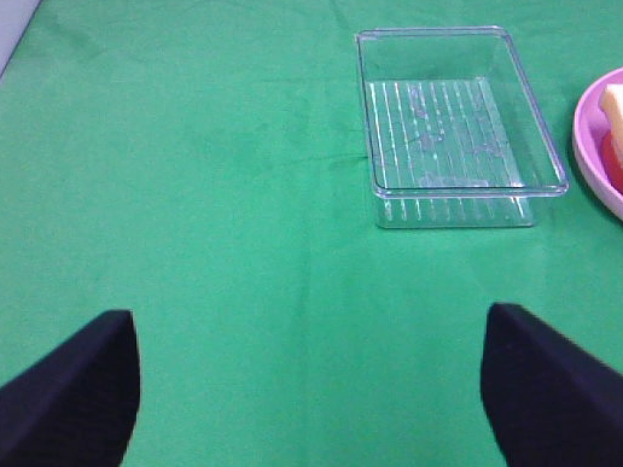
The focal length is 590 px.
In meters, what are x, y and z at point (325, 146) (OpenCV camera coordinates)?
(0.012, -0.073, 0.495)

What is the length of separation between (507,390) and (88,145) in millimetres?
452

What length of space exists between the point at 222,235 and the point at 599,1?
0.49 metres

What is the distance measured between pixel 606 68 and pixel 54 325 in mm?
522

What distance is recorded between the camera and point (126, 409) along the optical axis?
4.49 inches

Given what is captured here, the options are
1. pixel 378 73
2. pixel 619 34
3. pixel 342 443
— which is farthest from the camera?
pixel 619 34

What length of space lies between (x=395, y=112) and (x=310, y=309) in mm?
209

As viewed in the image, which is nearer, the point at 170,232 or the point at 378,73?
the point at 170,232

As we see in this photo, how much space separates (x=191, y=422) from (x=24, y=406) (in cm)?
29.0

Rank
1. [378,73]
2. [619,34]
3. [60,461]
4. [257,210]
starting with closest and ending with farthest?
[60,461], [257,210], [378,73], [619,34]

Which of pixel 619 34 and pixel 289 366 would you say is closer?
pixel 289 366

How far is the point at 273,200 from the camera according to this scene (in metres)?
0.46

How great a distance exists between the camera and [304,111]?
520 mm

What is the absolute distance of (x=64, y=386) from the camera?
0.09 meters

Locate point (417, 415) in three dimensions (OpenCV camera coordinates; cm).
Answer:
(6.2, 10.7, 36.2)

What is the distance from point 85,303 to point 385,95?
306 mm

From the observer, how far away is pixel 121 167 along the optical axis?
47.8cm

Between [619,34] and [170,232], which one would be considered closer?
[170,232]

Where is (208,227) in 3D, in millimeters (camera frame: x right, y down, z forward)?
(-77, -5, 443)

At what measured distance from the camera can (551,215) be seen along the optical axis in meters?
0.45

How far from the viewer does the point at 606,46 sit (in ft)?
1.91

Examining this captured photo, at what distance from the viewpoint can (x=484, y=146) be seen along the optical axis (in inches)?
19.49

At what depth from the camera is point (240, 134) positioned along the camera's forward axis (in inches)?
19.78
